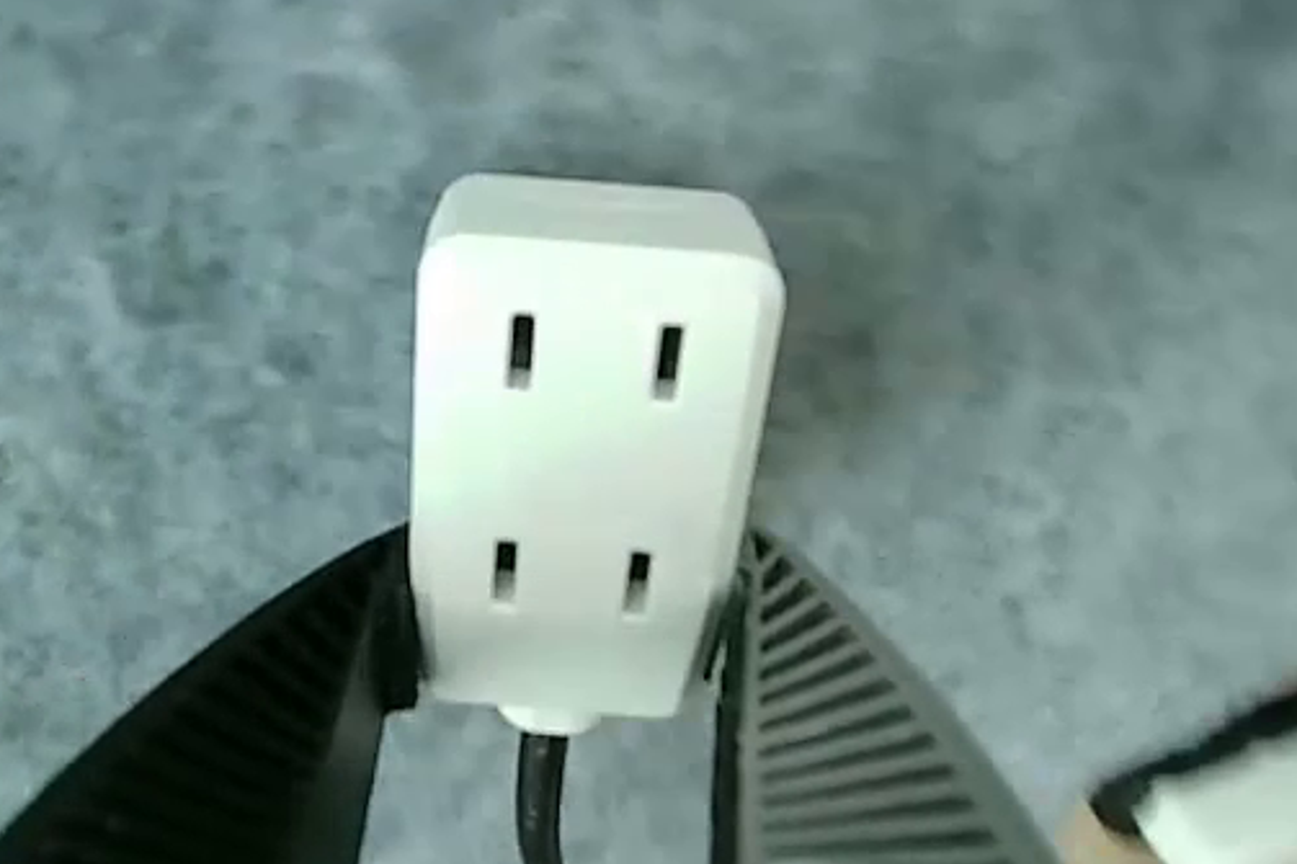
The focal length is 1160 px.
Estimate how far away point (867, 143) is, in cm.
11.7
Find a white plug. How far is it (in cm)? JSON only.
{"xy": [596, 321], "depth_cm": 10.2}
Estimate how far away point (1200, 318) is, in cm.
13.6
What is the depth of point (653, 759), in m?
0.167
